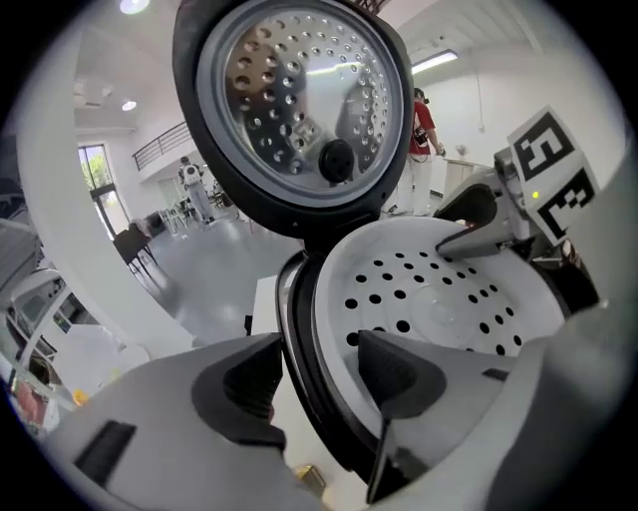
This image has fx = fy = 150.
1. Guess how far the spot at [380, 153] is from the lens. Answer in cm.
16.5 centimetres
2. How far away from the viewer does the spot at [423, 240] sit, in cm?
17.3 centimetres
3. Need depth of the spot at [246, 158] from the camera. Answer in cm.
9.3 centimetres
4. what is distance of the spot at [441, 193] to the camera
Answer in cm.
227.6 centimetres
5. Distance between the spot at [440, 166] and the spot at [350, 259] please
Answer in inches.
133.6 inches
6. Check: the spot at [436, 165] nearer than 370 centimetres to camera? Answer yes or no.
Yes
